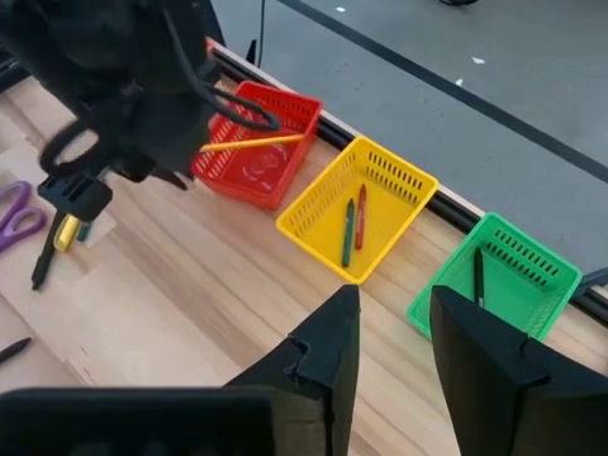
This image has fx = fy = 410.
1. To push the yellow bin seen at (402, 188) off the nearer of the photo's left and right edges, which side of it do I poke, left or right?
left
2. If this photo were placed immediately to the right of another photo, would the green bin seen at (531, 278) be closer to the join than to this photo's outer edge?
no
3. On a centred gripper, which side is a bumper pad against the yellow bin seen at (402, 188) least needed, left or right?
left
